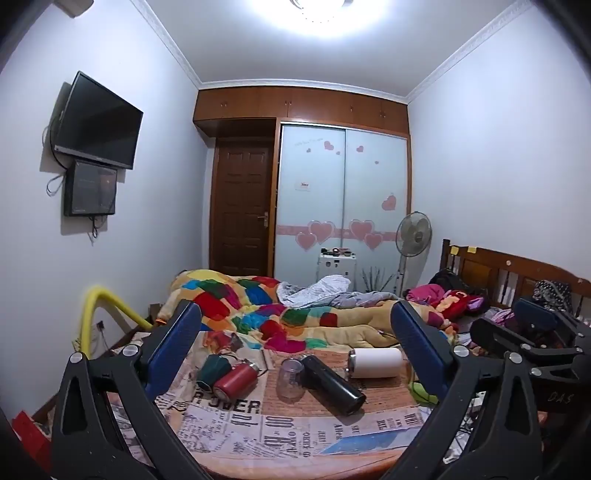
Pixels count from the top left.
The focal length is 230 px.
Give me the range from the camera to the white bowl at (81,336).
Can't see any white bowl.
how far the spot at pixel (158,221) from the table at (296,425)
1.99 metres.
